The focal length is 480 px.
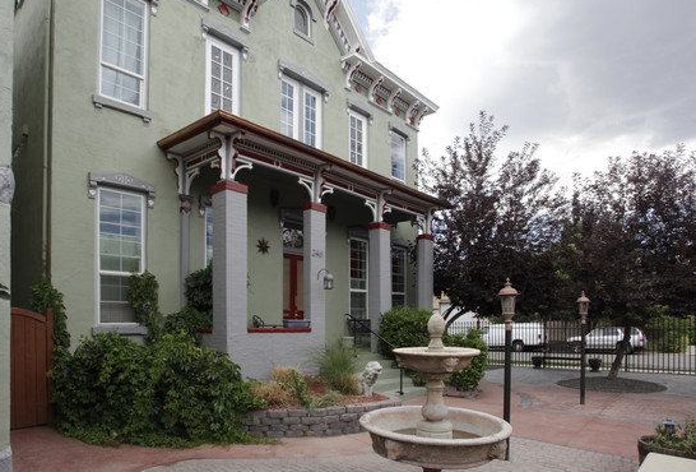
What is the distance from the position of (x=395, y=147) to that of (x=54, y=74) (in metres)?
10.7

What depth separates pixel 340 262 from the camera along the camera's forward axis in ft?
45.5

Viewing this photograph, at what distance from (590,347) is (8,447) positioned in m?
24.6

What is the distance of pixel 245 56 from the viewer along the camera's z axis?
37.0 feet

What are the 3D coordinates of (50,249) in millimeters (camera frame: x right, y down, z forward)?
(-5094, 229, 7933)

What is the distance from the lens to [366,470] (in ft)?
19.7

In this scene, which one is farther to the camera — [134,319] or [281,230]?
[281,230]

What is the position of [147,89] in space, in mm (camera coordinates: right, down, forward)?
(-4039, -2928, 9532)

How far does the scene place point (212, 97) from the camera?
35.2 feet

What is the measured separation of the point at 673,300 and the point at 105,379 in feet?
43.1

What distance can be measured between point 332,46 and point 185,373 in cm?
1047

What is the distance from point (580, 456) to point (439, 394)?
360 centimetres

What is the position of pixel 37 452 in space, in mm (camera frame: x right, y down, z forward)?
(-4265, 2968, 6259)

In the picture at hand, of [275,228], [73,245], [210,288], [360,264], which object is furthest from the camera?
[360,264]

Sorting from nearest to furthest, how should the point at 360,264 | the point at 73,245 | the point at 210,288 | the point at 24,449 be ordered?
1. the point at 24,449
2. the point at 73,245
3. the point at 210,288
4. the point at 360,264

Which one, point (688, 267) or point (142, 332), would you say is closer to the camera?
point (142, 332)

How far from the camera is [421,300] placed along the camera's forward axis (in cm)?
1389

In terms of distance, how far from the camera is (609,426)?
28.5ft

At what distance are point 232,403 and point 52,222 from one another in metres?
4.44

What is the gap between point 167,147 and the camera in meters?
9.46

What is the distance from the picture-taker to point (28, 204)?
8.81 meters

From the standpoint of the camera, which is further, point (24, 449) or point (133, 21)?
point (133, 21)

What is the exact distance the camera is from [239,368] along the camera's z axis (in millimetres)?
7387
